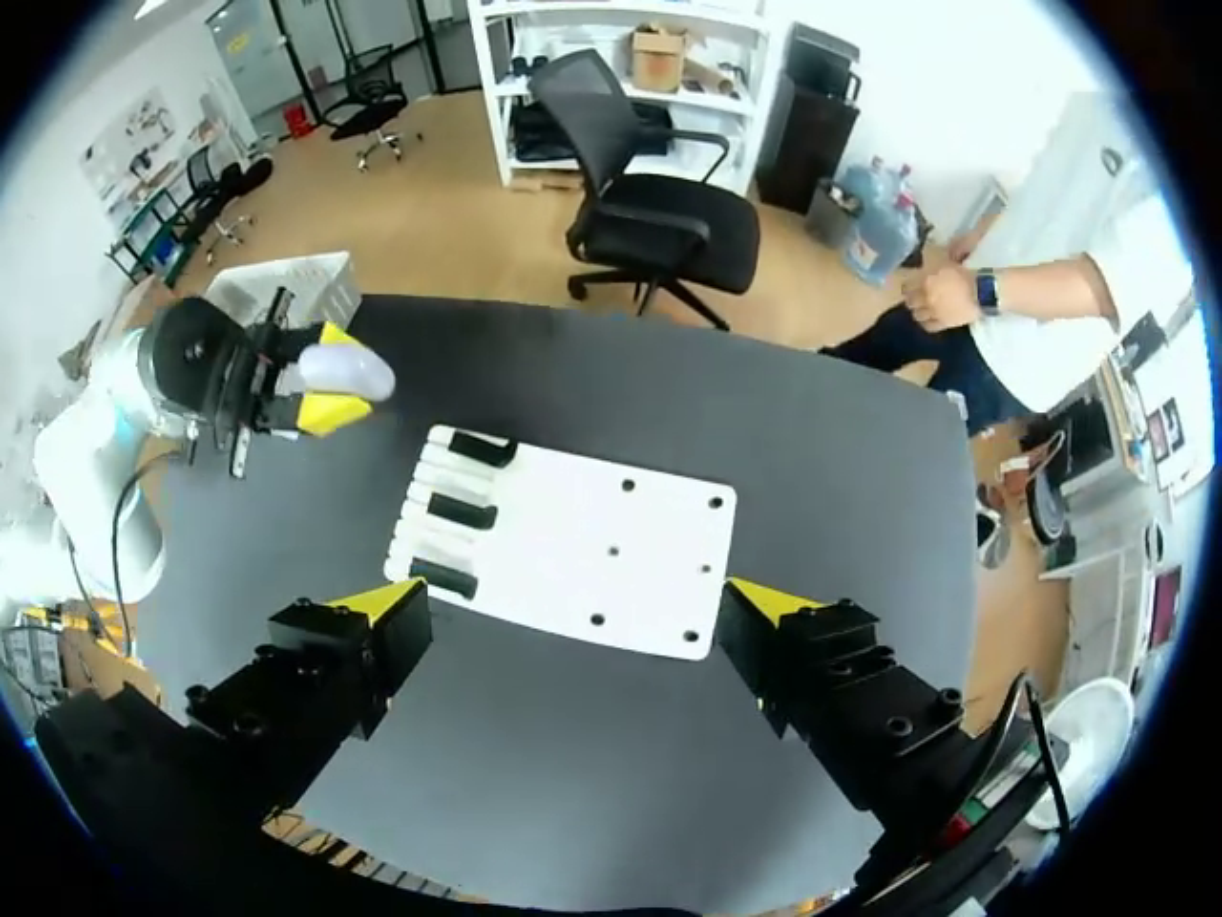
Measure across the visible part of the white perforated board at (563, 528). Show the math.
Physical size ≈ 15.6 cm
Edges: (542, 630), (579, 458)
Size in the image = √((579 - 542)² + (630 - 458)²) = 176 px
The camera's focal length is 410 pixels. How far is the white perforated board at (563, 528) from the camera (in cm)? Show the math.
Depth = focal length · physical size / size in the image = 410 · 15.6 / 176 = 36.3 cm
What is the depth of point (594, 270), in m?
1.462
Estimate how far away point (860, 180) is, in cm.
128.8
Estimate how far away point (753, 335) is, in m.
1.335
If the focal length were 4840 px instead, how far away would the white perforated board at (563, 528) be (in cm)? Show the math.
Depth = focal length · physical size / size in the image = 4840 · 15.6 / 176 = 429.0 cm
